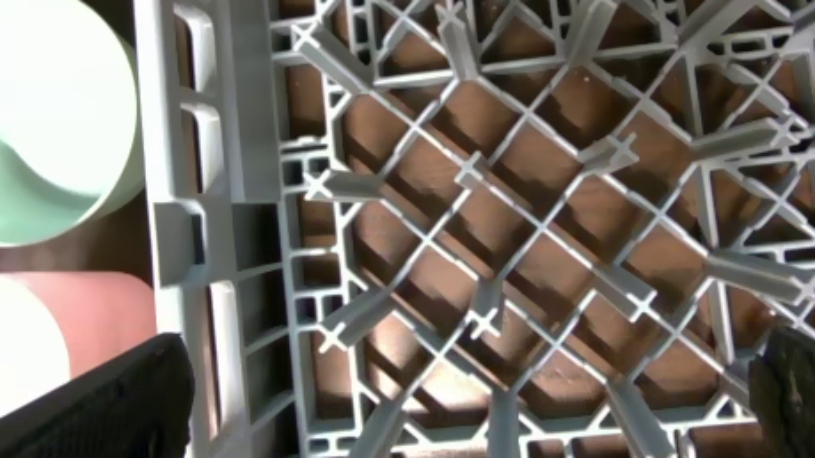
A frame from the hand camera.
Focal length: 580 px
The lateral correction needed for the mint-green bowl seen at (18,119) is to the left.
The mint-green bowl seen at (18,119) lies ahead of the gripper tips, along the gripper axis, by 21.2 cm.
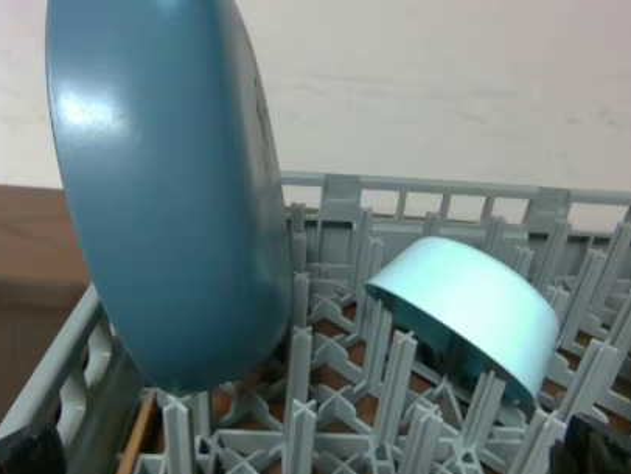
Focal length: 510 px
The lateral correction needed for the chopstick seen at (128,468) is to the left.
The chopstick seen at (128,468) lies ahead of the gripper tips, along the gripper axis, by 12.6 cm.
